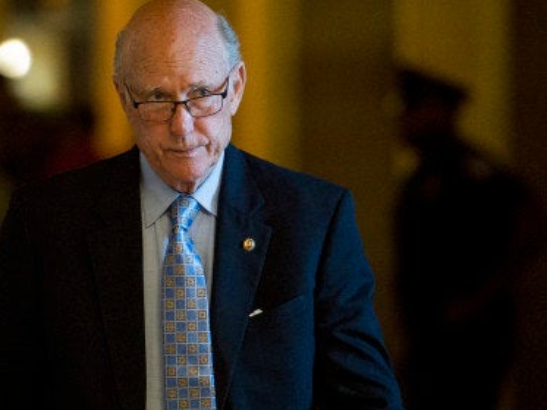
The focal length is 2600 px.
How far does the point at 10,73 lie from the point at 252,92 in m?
7.73

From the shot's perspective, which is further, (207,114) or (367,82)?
(367,82)

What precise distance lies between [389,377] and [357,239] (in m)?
0.22

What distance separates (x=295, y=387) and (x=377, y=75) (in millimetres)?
10709

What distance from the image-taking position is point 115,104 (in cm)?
1921

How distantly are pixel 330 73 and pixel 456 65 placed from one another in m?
3.49

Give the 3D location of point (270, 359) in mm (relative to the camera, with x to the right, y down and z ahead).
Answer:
(-4, 221, 3718)

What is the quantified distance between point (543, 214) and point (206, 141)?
7120mm

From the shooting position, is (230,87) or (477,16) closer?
(230,87)

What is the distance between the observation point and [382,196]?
1418cm

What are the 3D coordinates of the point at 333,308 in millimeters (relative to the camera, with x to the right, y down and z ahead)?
(87, 150, 3784)

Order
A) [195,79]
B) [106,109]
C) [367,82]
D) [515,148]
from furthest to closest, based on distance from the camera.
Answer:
[106,109] → [367,82] → [515,148] → [195,79]

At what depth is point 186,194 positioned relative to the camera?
387 centimetres

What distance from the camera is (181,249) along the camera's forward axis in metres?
3.76

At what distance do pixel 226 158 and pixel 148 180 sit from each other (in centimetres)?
13

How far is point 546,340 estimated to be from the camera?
11025mm

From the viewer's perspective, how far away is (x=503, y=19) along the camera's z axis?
11.2 m

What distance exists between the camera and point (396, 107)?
11.2m

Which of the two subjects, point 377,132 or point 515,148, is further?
point 377,132

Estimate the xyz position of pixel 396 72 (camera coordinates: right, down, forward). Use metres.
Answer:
(0.53, -0.57, 11.18)

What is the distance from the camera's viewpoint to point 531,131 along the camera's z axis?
11.1m

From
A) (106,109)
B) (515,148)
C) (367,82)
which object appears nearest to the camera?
(515,148)

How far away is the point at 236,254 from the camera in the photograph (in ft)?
12.4
